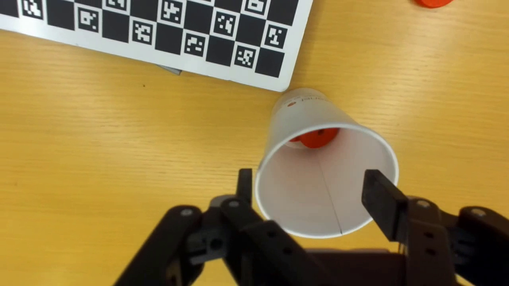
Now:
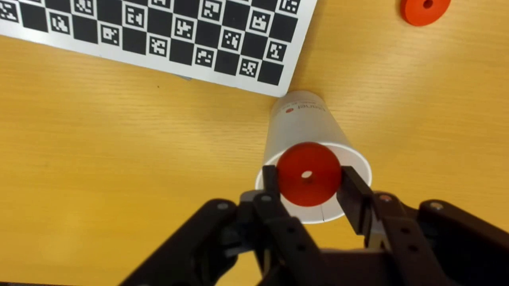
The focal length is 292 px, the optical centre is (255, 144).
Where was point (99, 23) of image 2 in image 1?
[76, 5]
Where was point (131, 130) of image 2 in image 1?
[113, 138]
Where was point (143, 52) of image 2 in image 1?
[125, 40]
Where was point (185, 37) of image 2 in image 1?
[173, 21]
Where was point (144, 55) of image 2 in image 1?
[126, 42]
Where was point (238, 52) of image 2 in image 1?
[233, 38]
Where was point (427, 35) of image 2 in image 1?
[442, 21]
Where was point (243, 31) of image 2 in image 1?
[238, 14]
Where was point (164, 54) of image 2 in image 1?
[149, 41]
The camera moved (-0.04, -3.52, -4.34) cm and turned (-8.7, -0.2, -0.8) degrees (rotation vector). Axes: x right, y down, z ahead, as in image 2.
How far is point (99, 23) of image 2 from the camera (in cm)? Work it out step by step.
Match in image 1: (76, 5)
Lens distortion: small
Without the rotation = (76, 5) rotated by (8.7, 0.2, 0.8) degrees = (64, -57)
Disparity in y = -57 − 23 = -80 px
Pixels from centre = -57 − 144 = -201 px
Depth = (focal length × move down − pixels from centre × move ahead) ÷ disparity = (292 × (-3.52) − (-201) × (-4.34)) ÷ (-80) = (-1027.84 − 872.34) ÷ (-80) = -1900.18 ÷ (-80) = 23.8 cm
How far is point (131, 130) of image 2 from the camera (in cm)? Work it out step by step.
Match in image 1: (113, 138)
Lens distortion: small
Without the rotation = (113, 138) rotated by (8.7, 0.2, 0.8) degrees = (113, 91)
Disparity in y = 91 − 130 = -39 px
Pixels from centre = 91 − 144 = -53 px
Depth = (focal length × move down − pixels from centre × move ahead) ÷ disparity = (292 × (-3.52) − (-53) × (-4.34)) ÷ (-39) = (-1027.84 − 230.02) ÷ (-39) = -1257.86 ÷ (-39) = 32.3 cm
